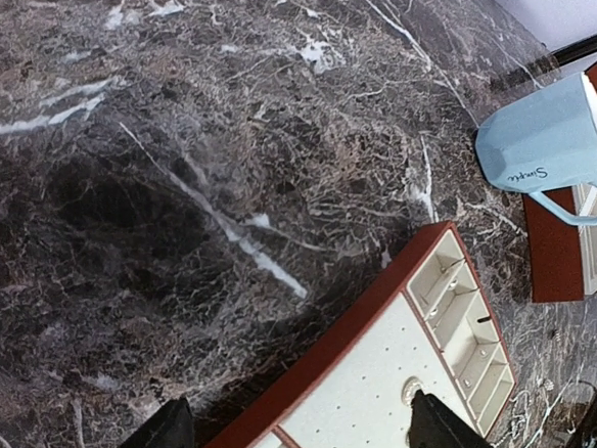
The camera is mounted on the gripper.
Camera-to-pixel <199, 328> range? About 0.139 metres.
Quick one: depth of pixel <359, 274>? About 0.185 metres.
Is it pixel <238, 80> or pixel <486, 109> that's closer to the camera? Pixel <238, 80>.
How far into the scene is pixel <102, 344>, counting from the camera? About 0.117 metres.
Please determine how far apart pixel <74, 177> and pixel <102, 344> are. About 0.068 metres.
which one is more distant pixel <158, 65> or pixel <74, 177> Pixel <158, 65>.
